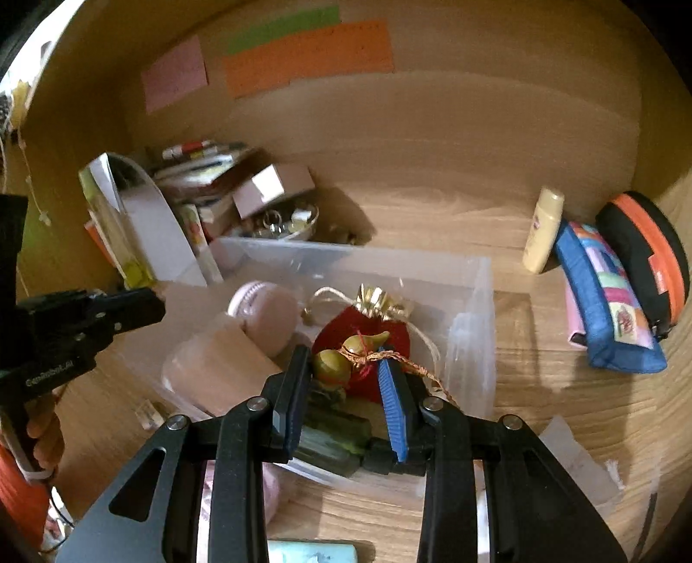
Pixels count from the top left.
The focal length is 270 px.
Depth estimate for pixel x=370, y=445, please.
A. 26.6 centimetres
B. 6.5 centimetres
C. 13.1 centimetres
C. 13.1 centimetres
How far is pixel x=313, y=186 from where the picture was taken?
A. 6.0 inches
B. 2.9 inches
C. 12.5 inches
C. 12.5 inches
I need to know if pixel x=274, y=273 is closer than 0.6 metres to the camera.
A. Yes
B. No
A. Yes
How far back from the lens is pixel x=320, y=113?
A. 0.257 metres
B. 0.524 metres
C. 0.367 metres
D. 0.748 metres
A. 0.257 metres
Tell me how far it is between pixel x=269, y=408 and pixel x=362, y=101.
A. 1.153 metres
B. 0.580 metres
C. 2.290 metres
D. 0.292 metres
D. 0.292 metres
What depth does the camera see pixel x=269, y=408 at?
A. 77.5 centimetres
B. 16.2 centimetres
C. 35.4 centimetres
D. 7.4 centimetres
D. 7.4 centimetres
